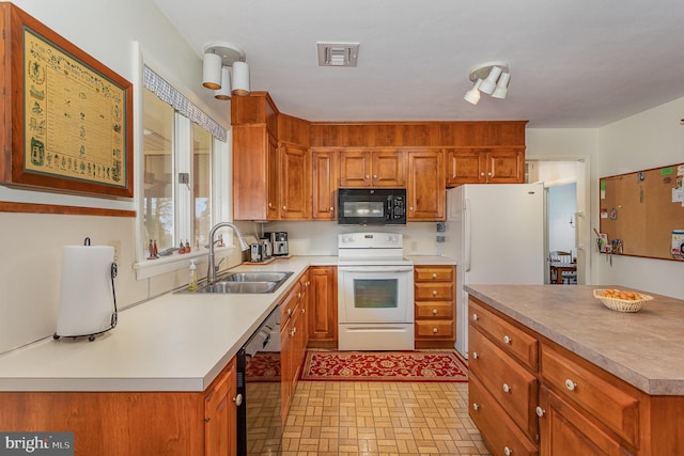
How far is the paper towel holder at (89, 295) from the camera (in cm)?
108.6
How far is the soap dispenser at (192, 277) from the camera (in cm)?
189.0
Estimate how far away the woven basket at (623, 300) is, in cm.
132.3
